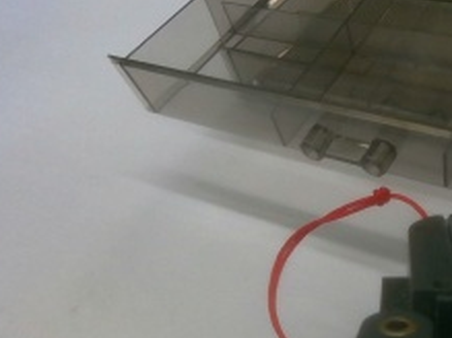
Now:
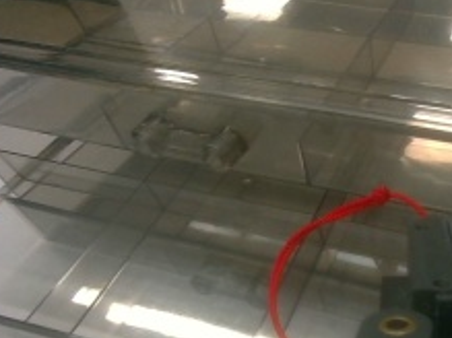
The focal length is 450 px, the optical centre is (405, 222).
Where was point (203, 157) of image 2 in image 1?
out of view
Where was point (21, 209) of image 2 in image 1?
[231, 58]
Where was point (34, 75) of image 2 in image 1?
out of view
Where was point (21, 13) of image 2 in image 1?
out of view
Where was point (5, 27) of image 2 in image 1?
out of view
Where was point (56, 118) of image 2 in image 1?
out of view
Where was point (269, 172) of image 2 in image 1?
out of view
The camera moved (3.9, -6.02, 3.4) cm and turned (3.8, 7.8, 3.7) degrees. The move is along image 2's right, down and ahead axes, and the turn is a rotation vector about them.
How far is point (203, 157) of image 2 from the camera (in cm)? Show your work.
Same point in image 1: out of view, so can't triangulate
Estimated depth ~ 13.6 cm
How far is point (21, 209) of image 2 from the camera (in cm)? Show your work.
Same point in image 1: (231, 58)
Lens distortion: too large to triangulate
Estimated depth ~ 19.5 cm
